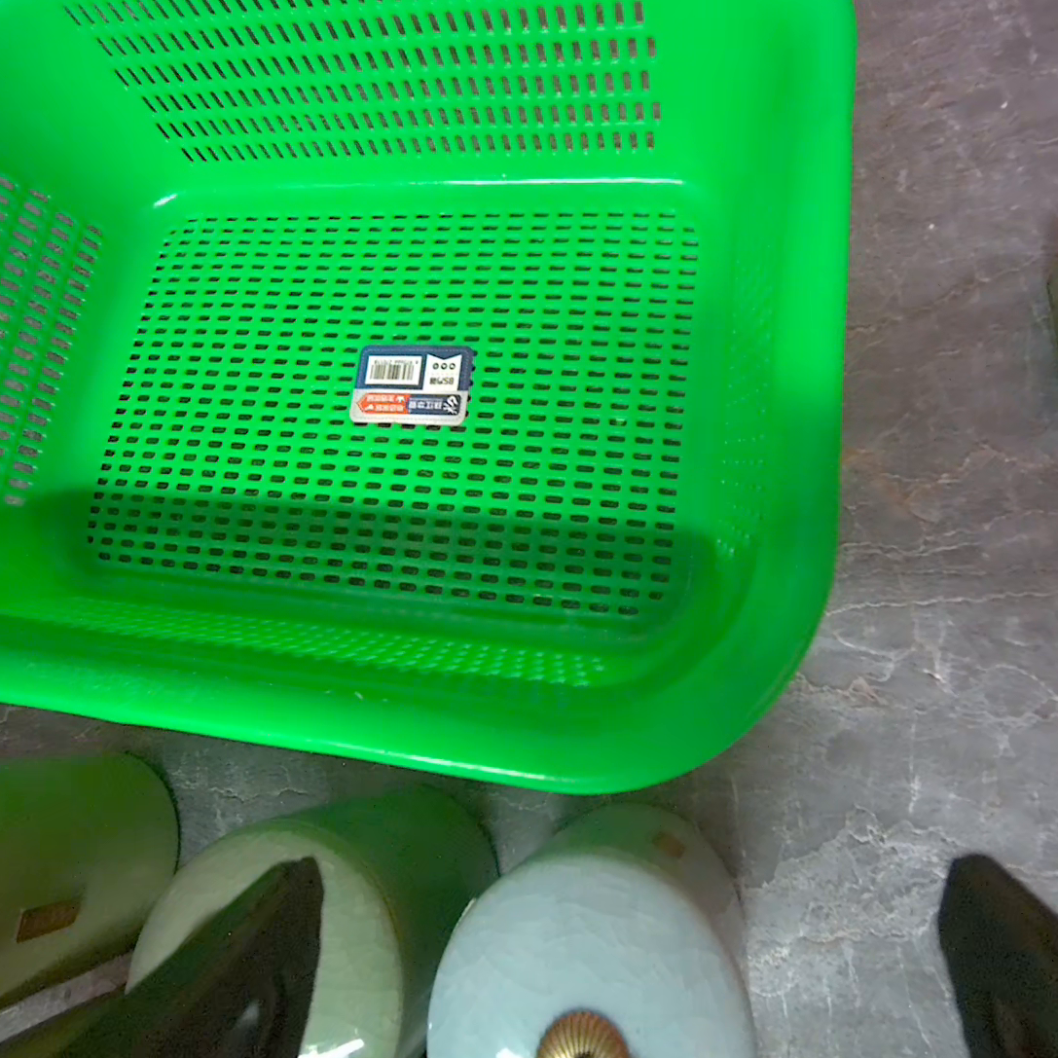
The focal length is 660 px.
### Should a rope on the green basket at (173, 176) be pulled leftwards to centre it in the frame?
no

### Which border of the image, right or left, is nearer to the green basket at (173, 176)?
left

